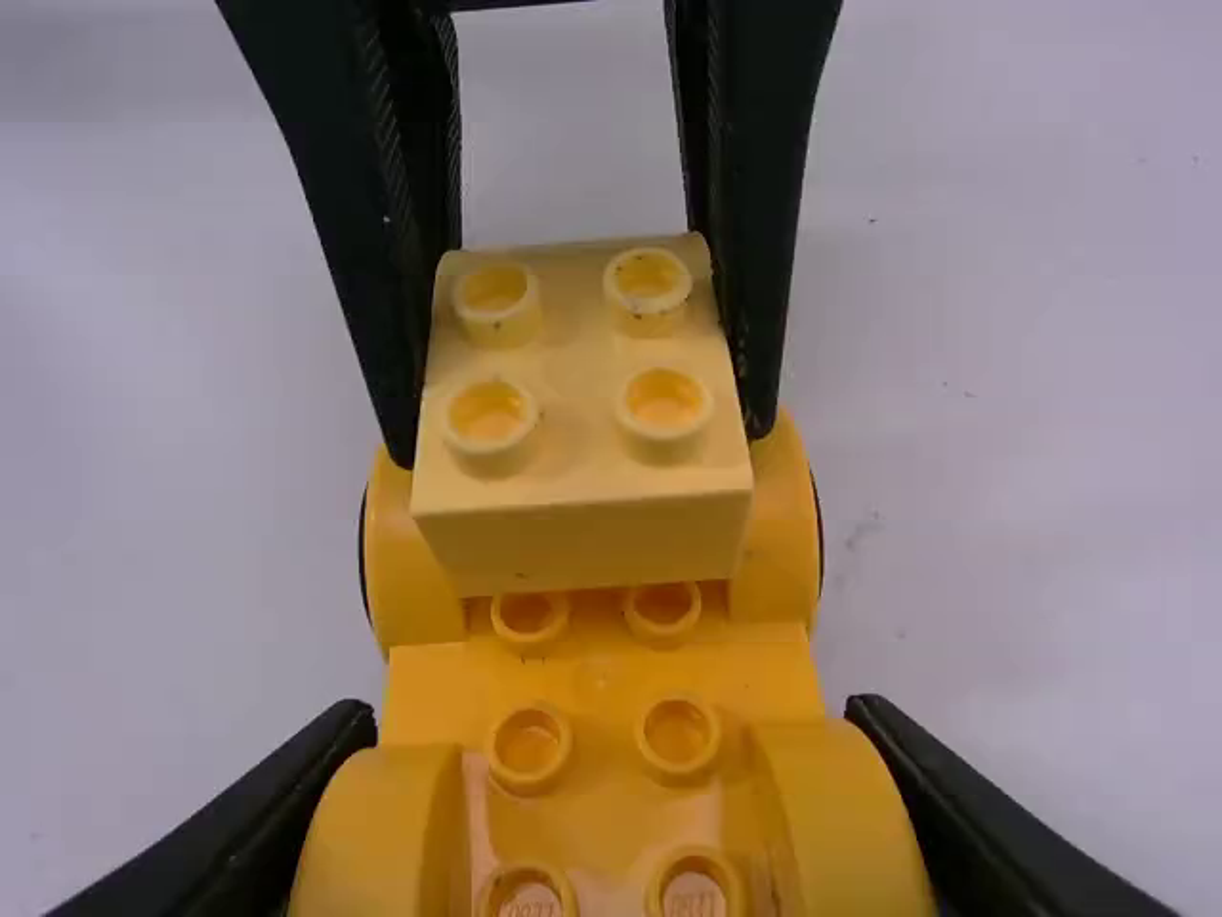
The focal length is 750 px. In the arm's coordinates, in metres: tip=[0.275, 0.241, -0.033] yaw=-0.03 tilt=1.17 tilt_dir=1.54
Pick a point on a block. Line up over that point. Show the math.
Block: at (583, 463)
Where the gripper would land: (618, 742)
Error right in the picture ≈ -0.003 m
Error up in the picture ≈ 0.012 m
Picture right, in the arm's axes = (cos(yaw), sin(yaw)) = (cos(-0.03), sin(-0.03)) = (1.000, -0.030)
Picture up, in the arm's axes = (-sin(yaw), cos(yaw)) = (0.030, 1.000)
Move = error right × picture right + error up × picture up = -0.003 × (1.000, -0.030) + 0.012 × (0.030, 1.000) = (-0.003, 0.012) m
Goal = tip + move = (0.275, 0.241) + (-0.003, 0.012) = (0.272, 0.253) m
Length of the move = √((-0.003)² + 0.012²) = 0.012 m
Lined up already (within 0.02 m)? 0.012 < 0.02, so yes
